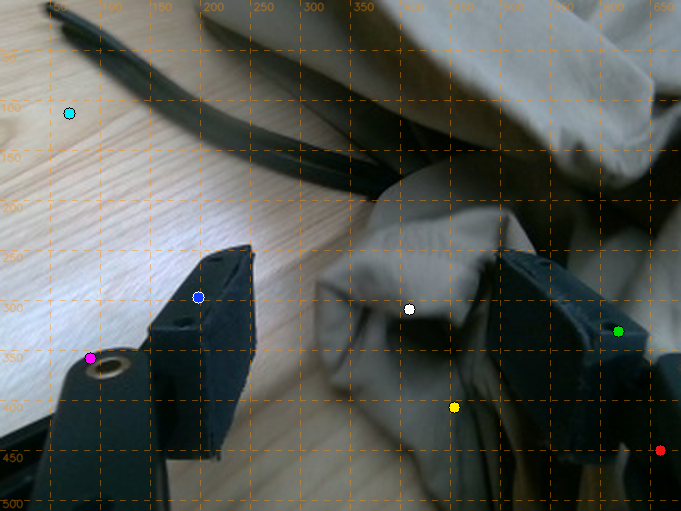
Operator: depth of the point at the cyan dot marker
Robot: About 0.14 meters
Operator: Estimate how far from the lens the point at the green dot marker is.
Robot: About 0.07 meters
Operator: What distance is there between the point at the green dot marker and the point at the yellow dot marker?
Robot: About 0.05 meters
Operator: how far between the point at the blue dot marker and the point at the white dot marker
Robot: About 0.04 meters
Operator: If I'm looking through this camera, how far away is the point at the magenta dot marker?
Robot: About 0.07 meters
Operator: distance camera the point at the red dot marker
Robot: About 0.06 meters
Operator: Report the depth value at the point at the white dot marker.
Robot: About 0.10 meters
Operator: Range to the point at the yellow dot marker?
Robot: About 0.11 meters
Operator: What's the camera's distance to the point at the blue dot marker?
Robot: About 0.08 meters
